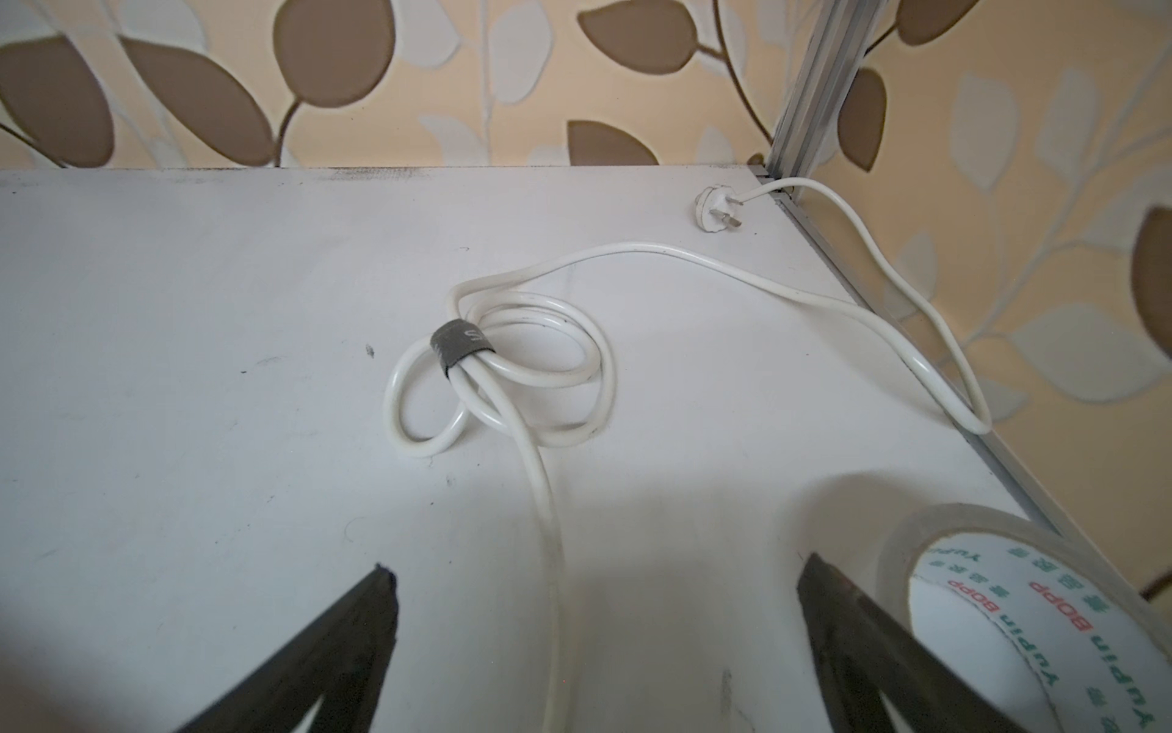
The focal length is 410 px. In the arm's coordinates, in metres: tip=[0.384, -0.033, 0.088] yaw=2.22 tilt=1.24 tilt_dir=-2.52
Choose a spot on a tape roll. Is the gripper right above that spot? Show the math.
Tape roll: pixel (1080, 627)
Where the gripper would land: (585, 664)
Offset right in the picture: about 0.162 m
Offset up in the picture: about 0.005 m
Picture right, in the arm's axes = (cos(yaw), sin(yaw)) = (cos(2.22), sin(2.22)) = (-0.605, 0.797)
Picture up, in the arm's axes = (-sin(yaw), cos(yaw)) = (-0.797, -0.605)
Move = offset right * picture right + offset up * picture up = 0.162 * (-0.605, 0.797) + 0.005 * (-0.797, -0.605) = (-0.102, 0.126) m
Goal = tip + move = (0.384, -0.033) + (-0.102, 0.126) = (0.282, 0.093) m
Distance to move = sqrt((-0.102)^2 + 0.126^2) = 0.162 m
Lined up (within 0.02 m)? 0.162 >= 0.02, so no
